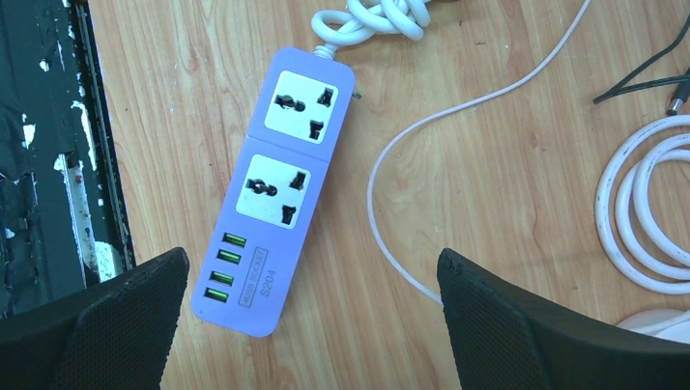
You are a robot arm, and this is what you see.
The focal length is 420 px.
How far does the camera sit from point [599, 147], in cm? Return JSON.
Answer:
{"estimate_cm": 27.5}
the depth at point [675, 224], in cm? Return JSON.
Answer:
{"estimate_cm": 27.5}
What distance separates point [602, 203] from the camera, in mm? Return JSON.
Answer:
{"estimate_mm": 266}
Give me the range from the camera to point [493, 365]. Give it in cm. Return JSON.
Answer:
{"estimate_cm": 10.0}
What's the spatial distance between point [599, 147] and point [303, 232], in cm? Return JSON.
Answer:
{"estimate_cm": 20.0}
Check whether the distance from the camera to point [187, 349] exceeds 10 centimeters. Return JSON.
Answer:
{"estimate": true}
